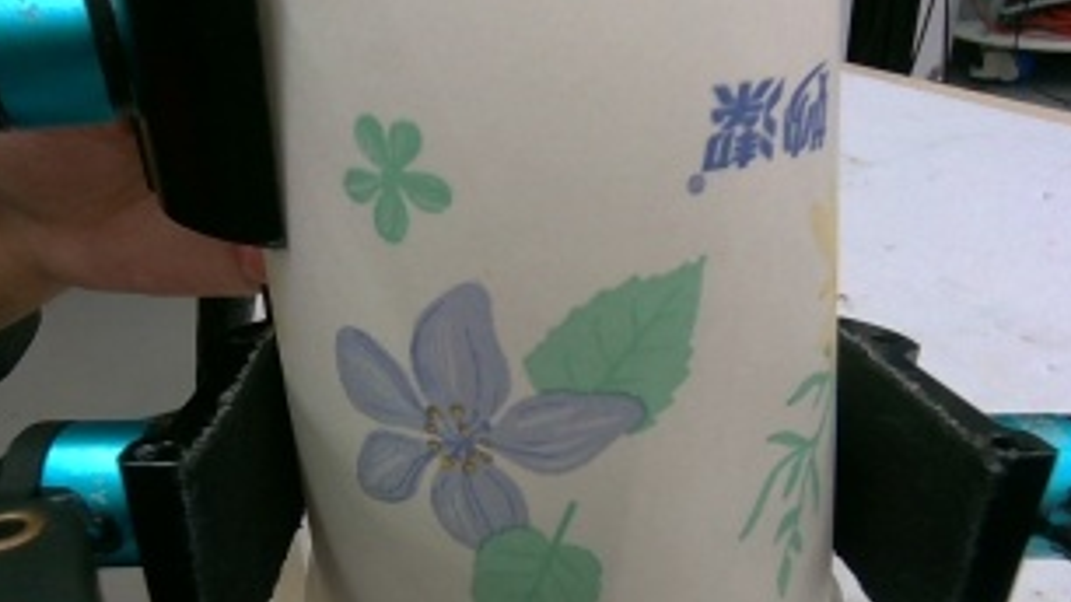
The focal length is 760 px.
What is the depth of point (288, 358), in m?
0.088
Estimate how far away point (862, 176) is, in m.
0.454
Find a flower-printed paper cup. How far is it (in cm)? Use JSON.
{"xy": [554, 267], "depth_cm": 6.9}
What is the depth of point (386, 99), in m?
0.066
